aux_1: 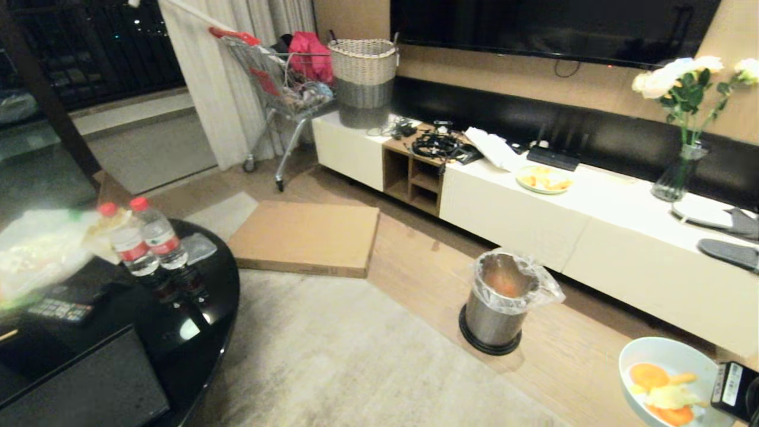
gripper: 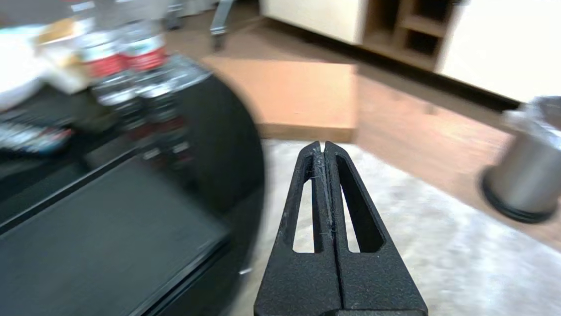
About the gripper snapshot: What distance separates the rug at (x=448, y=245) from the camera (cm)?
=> 88 centimeters
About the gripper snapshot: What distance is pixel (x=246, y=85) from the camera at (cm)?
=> 136 centimeters
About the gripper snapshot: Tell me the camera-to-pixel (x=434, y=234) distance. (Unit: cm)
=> 91 centimeters
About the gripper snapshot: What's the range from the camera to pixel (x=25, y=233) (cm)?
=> 45 centimeters
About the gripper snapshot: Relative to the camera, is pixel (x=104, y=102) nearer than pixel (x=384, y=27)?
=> yes
